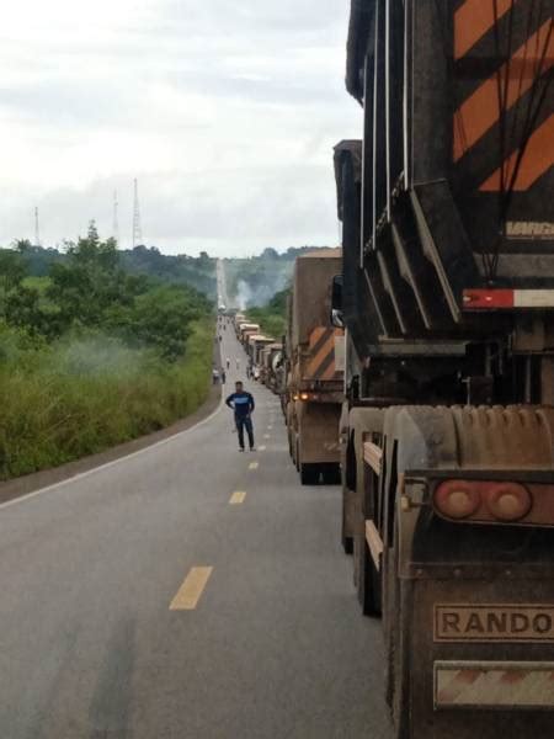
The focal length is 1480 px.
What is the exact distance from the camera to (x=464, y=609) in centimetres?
530

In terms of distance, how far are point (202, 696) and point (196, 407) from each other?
70177 millimetres

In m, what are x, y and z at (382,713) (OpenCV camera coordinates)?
(0.50, 1.63, 6.98)

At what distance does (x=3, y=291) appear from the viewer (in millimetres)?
69250

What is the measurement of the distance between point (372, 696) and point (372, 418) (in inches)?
99.4

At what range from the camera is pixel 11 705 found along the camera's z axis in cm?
724

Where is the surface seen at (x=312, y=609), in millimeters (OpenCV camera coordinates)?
(239, 1632, 10062)

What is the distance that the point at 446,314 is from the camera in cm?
621

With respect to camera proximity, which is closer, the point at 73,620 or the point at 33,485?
the point at 73,620

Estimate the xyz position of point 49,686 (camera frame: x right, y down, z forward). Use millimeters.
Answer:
(-1176, 1641, 7645)

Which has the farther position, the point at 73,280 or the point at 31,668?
the point at 73,280

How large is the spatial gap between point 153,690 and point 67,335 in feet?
204

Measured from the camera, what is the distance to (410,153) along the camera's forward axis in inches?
232

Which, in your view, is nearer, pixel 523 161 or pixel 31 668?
pixel 523 161

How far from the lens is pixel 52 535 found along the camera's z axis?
15414 mm

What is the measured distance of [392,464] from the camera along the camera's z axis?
6141mm

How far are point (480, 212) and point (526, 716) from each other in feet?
6.33

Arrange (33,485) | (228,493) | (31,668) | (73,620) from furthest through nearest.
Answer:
1. (33,485)
2. (228,493)
3. (73,620)
4. (31,668)

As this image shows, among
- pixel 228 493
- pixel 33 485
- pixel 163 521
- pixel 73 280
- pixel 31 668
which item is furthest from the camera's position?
pixel 73 280

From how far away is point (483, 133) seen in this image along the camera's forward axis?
5.82 m

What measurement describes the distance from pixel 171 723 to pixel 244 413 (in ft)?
88.6

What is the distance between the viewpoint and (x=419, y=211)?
233 inches

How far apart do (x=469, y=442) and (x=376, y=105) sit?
3191 millimetres
